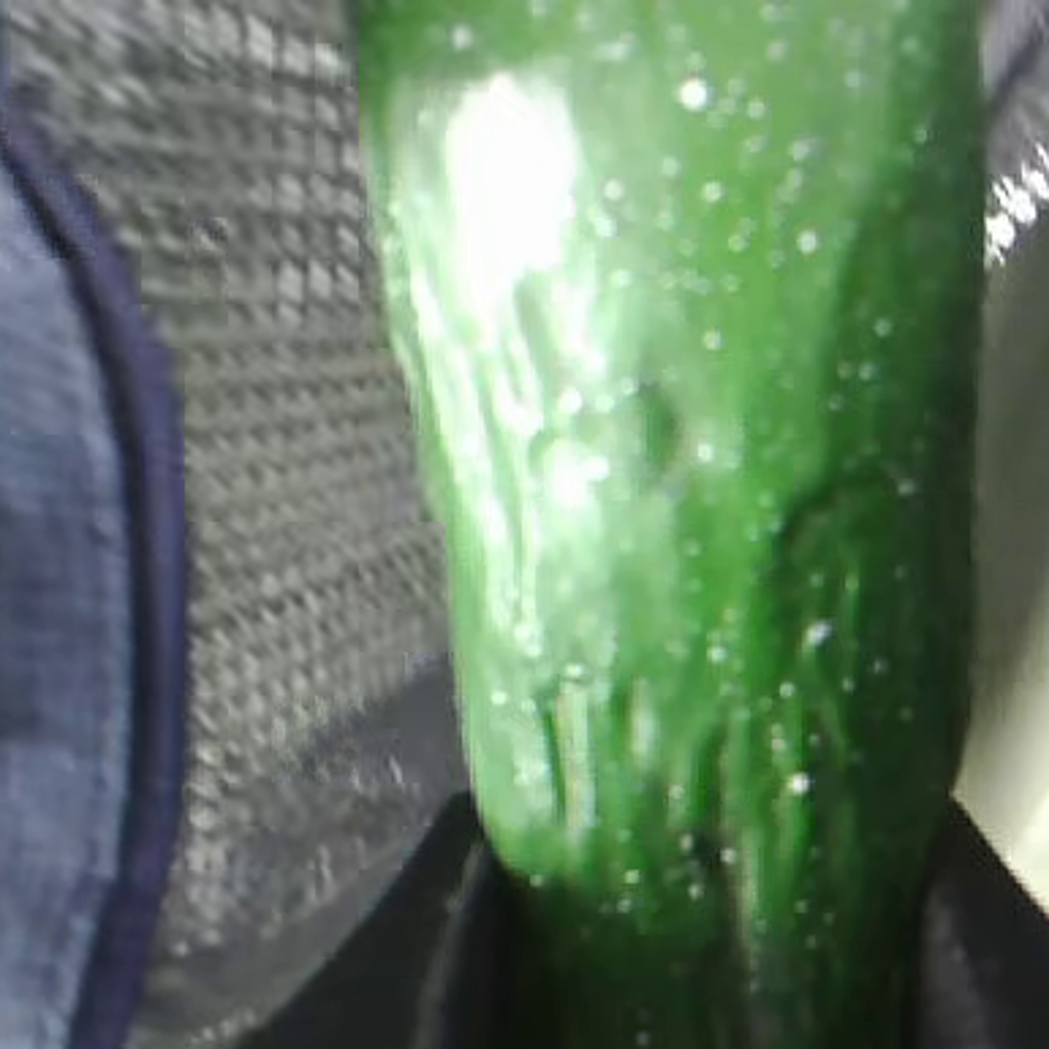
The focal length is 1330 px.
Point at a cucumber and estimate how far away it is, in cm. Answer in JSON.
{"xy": [680, 229], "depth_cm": 7.6}
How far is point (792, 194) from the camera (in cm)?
7.5
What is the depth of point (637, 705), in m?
0.086
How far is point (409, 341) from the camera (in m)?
0.084
